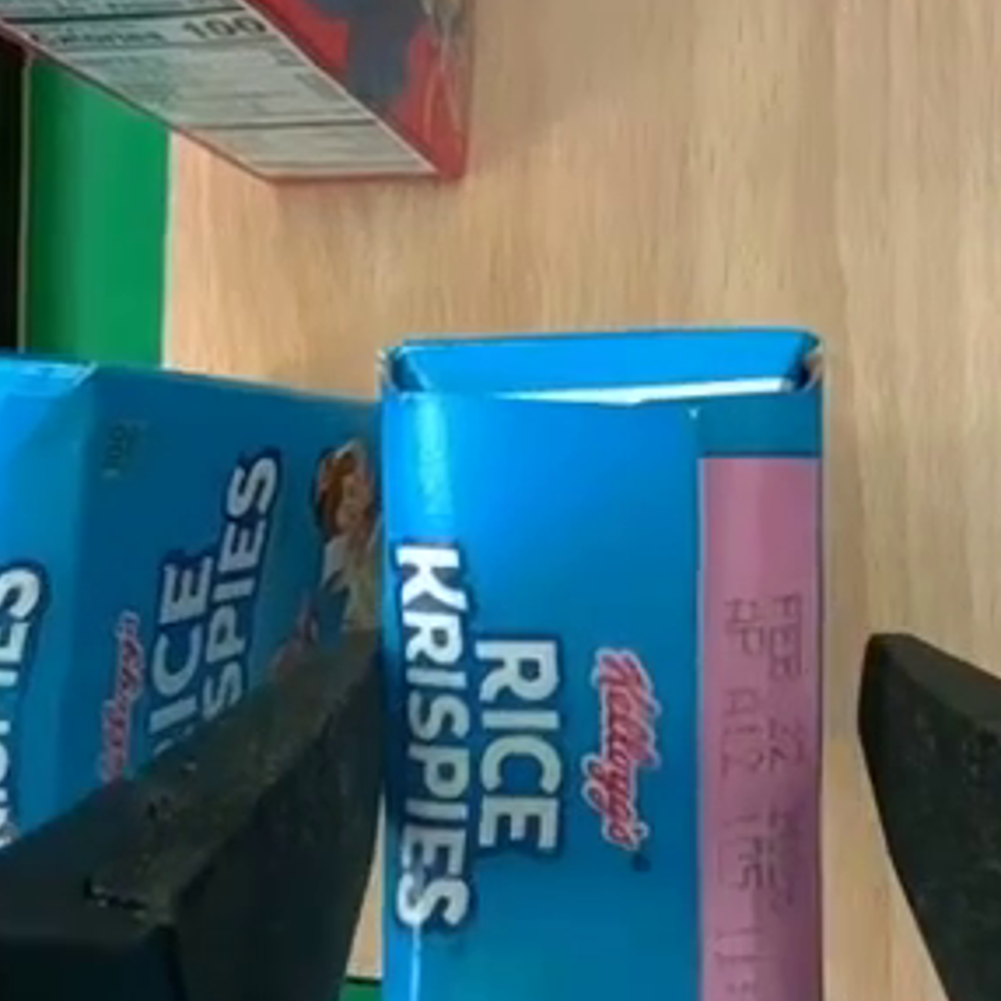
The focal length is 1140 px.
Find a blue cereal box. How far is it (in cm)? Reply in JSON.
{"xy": [603, 453], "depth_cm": 9.5}
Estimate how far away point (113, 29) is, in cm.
14.4
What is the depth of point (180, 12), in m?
0.14
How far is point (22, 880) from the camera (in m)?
0.06
